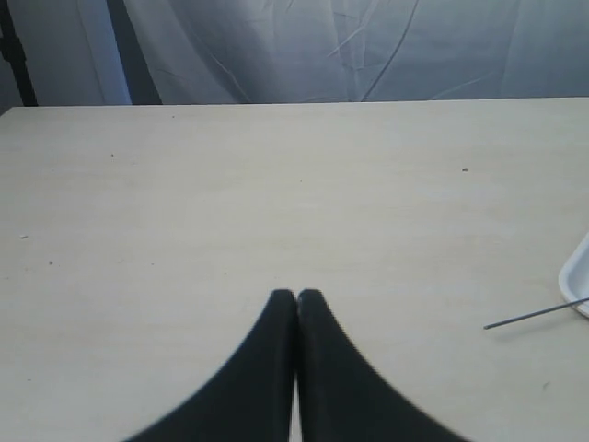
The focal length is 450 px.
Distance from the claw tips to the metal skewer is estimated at 0.299 m.
